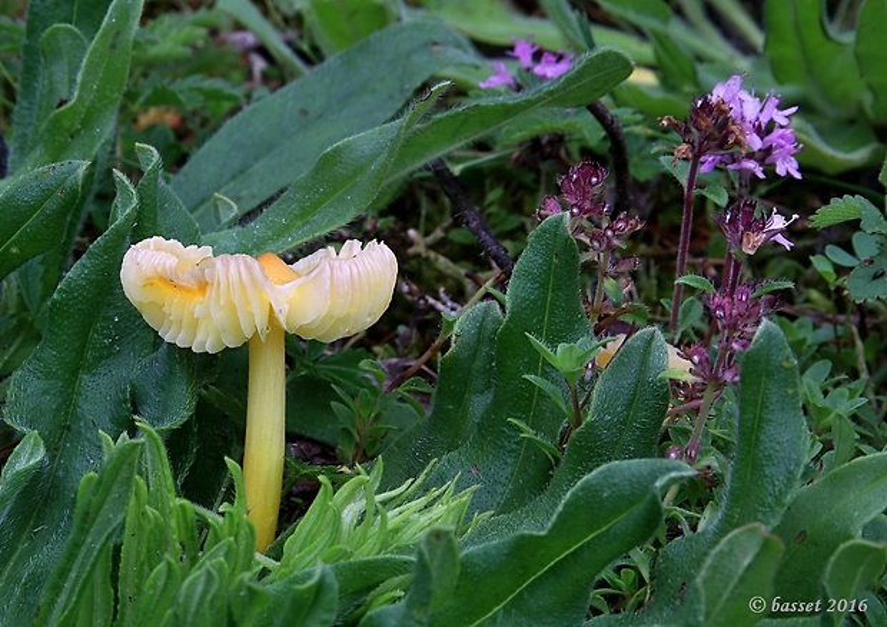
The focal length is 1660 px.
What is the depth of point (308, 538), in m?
0.20
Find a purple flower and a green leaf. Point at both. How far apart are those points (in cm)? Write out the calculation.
Purple flower: pixel (740, 132), depth ≈ 21.8 cm
Green leaf: pixel (402, 156), depth ≈ 24.6 cm
Offset in the image plane ≈ 4.5 cm
Depth offset = 24.6 - 21.8 = 2.8 cm
Total distance = √(offset in the image plane² + depth offset²) = √(4.5² + 2.8²) = 5.3 cm
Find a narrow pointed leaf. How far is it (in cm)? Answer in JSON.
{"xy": [315, 116], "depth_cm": 28.3}
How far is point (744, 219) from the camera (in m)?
0.21
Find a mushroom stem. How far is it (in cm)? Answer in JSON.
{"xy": [263, 433], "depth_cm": 20.7}
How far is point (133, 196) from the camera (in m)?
0.21
